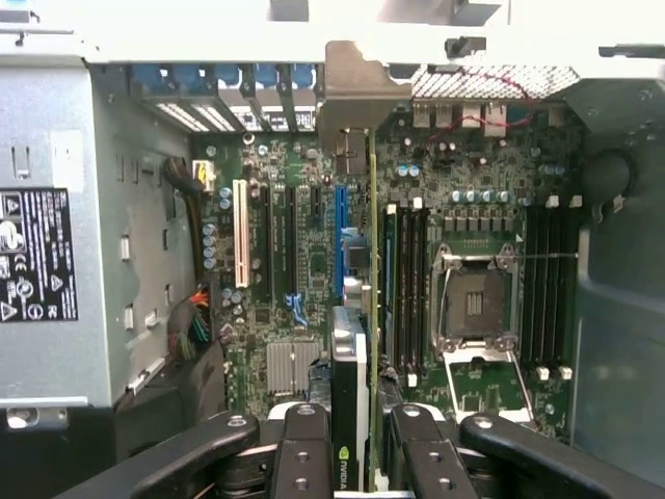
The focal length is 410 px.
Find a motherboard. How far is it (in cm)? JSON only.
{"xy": [479, 202], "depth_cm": 34.5}
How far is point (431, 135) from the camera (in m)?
0.334
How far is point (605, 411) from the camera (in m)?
0.323
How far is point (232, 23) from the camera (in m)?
0.182
